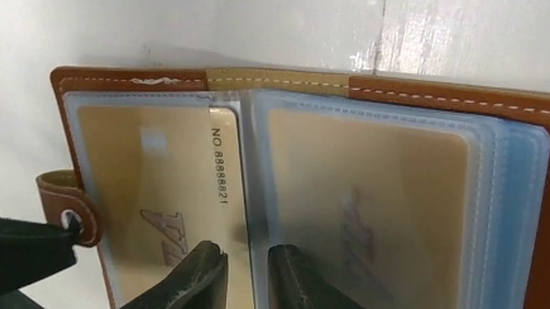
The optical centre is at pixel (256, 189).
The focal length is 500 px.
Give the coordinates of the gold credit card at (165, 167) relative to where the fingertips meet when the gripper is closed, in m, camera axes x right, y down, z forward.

(-0.025, -0.025, -0.001)

